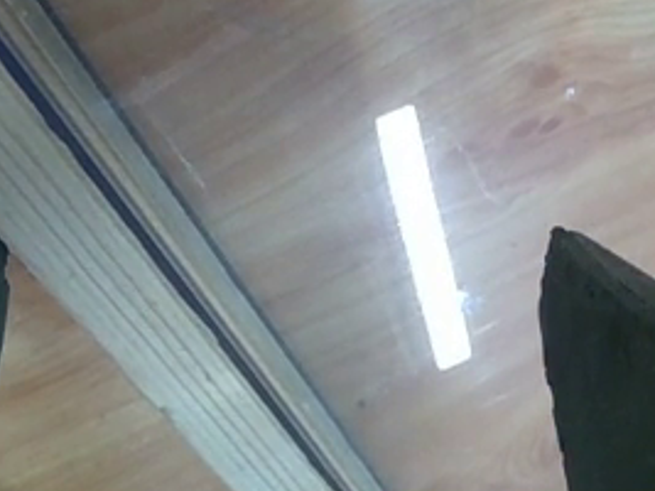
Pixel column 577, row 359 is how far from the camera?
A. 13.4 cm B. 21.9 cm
A
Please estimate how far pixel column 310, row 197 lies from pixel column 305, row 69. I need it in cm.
2.7 cm.
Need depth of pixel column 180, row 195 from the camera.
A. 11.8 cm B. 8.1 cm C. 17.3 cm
C
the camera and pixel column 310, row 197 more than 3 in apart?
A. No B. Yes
B
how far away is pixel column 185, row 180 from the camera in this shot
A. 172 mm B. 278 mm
A
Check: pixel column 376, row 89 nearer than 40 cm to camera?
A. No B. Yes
B
